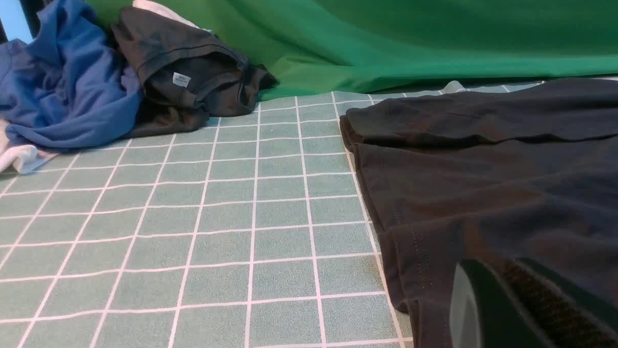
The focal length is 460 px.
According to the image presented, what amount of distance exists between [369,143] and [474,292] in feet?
1.328

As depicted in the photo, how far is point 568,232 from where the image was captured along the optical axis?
0.344m

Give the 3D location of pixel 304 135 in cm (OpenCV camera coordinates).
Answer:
(-0.5, -4.3, 51.8)

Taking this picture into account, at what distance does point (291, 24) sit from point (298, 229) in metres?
0.346

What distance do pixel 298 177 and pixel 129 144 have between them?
0.206 m

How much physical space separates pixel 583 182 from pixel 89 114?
19.80 inches

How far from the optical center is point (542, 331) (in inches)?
3.47

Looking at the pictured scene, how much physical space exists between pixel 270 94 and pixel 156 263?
0.324 meters

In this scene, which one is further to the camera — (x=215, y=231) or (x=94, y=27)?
(x=94, y=27)

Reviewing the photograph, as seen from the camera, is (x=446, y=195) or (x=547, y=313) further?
(x=446, y=195)

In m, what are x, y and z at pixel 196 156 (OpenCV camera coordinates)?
(-0.120, -0.019, 0.494)

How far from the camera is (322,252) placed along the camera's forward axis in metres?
0.359

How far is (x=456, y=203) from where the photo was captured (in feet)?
1.276

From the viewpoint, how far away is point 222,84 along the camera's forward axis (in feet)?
1.964

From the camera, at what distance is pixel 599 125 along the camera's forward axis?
0.516 meters

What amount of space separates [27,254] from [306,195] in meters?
0.232

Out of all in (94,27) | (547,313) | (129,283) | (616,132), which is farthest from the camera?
(94,27)

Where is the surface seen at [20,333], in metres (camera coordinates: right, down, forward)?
(-0.189, 0.104, 0.305)

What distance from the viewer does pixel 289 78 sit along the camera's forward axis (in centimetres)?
63.7

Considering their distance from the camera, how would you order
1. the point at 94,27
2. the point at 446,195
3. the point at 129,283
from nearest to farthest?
1. the point at 129,283
2. the point at 446,195
3. the point at 94,27

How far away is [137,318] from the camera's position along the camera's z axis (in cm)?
31.2

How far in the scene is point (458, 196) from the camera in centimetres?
39.6
